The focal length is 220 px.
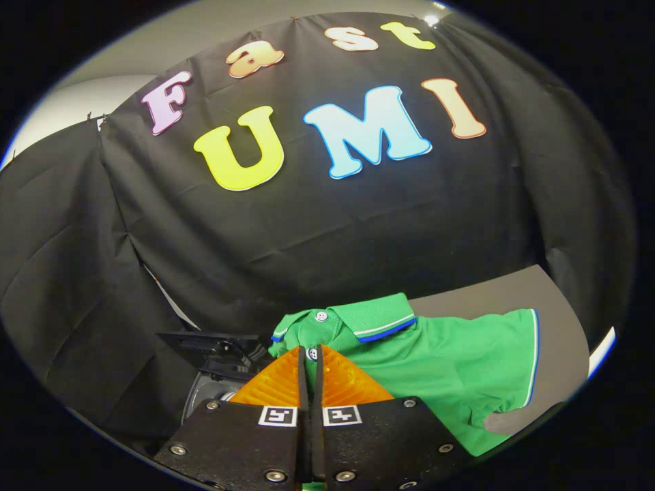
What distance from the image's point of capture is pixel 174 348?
420 mm

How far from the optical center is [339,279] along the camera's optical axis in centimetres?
85.6

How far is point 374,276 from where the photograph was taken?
2.788ft

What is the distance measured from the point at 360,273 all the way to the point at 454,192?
494 mm

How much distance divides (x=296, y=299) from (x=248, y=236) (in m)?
0.35

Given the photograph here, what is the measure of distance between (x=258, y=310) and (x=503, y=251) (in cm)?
111.1

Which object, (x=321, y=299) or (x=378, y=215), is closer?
(x=378, y=215)

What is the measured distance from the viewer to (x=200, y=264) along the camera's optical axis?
795 millimetres

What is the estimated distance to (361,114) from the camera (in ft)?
1.99

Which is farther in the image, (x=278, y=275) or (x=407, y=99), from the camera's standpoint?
(x=278, y=275)

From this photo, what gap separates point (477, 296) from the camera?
40.3 cm

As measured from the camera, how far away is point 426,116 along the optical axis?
568 mm

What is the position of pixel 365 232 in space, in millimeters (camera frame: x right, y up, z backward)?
(135, 55, -786)

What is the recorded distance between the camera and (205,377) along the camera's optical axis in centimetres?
48.0

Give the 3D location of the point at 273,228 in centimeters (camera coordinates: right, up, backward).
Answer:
(-19.4, 7.0, -78.5)

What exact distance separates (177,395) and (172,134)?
1318mm

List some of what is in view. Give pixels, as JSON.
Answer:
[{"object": "washing machine", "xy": [207, 399]}, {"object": "grey tabletop", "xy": [486, 296]}, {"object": "green polo shirt", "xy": [452, 368]}]

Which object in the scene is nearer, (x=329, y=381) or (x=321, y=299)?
(x=329, y=381)
